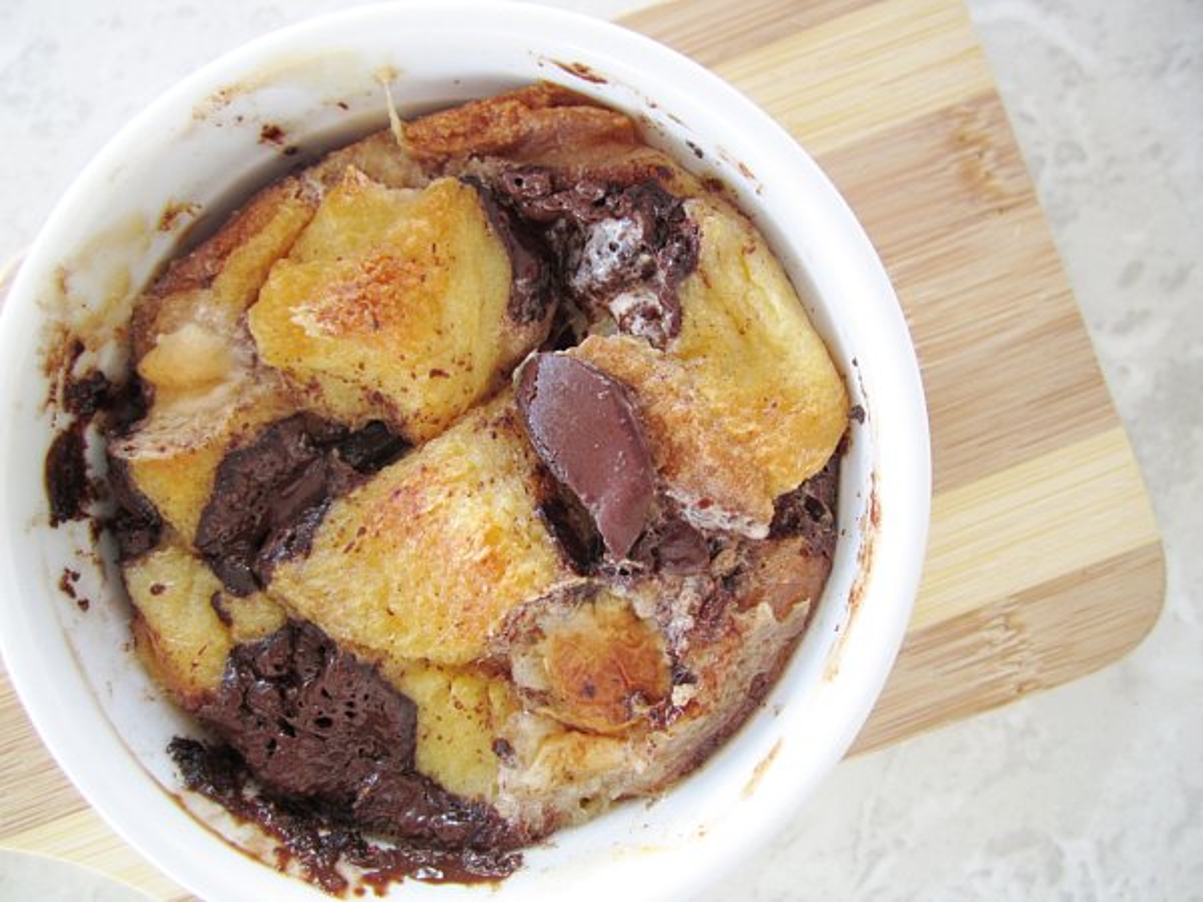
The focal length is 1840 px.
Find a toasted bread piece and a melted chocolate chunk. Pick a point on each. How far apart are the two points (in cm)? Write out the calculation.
Toasted bread piece: at (732, 381), depth ≈ 17.6 cm
Melted chocolate chunk: at (333, 764), depth ≈ 18.7 cm
Gap in the image plane ≈ 5.5 cm
Depth gap = 18.7 - 17.6 = 1.1 cm
Distance = √(gap in the image plane² + depth gap²) = √(5.5² + 1.1²) = 5.6 cm
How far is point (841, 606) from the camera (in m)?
0.185
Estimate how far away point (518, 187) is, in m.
0.180
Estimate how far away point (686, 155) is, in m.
0.183
